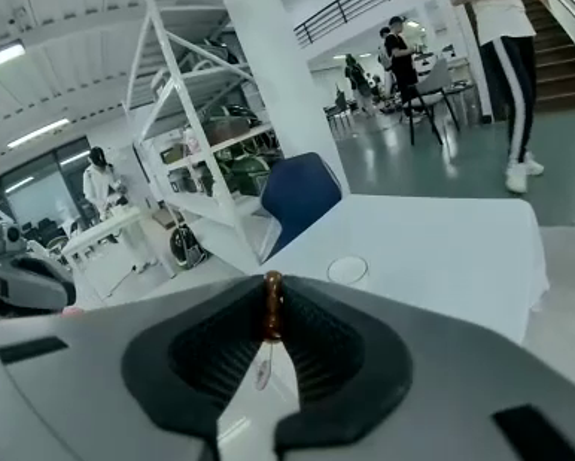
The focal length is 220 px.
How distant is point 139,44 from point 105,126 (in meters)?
4.410

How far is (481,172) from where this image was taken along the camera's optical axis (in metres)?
1.418

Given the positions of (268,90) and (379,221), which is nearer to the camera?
(379,221)

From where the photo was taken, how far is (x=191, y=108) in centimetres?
95.8

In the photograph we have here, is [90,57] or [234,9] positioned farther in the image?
[90,57]

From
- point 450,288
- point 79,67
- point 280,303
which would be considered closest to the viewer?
point 280,303

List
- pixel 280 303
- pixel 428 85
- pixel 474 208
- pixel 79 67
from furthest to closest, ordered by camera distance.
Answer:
pixel 79 67 → pixel 428 85 → pixel 474 208 → pixel 280 303

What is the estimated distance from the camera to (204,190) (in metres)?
1.992

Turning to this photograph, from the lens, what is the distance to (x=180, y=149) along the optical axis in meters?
1.796

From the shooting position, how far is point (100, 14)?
1.218 meters

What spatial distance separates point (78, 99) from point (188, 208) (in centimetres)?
379.1

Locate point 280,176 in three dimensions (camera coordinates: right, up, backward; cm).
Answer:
(-3.7, 29.7, -123.5)

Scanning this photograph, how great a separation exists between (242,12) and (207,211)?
1.375 metres

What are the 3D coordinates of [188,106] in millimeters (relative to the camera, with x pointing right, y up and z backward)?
(-506, 602, -953)

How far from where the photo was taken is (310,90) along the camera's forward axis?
45.12 inches

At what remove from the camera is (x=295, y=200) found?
1.213m

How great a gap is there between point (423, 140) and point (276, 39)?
2140mm

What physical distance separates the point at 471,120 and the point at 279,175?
2.498 metres

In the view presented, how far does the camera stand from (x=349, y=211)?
81.5 centimetres

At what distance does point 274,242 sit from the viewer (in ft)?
4.575

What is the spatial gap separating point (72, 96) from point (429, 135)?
575.4 centimetres

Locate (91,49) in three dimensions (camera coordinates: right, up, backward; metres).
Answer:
(-2.662, 2.207, -1.738)
